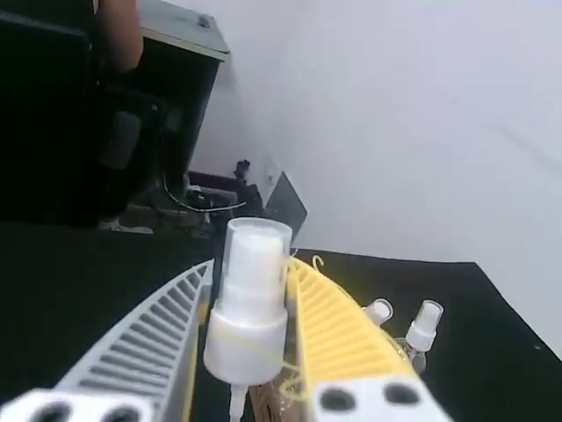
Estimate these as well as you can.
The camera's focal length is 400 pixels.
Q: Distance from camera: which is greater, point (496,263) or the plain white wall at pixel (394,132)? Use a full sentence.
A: As for point (496,263) and the plain white wall at pixel (394,132), the farther away is the plain white wall at pixel (394,132).
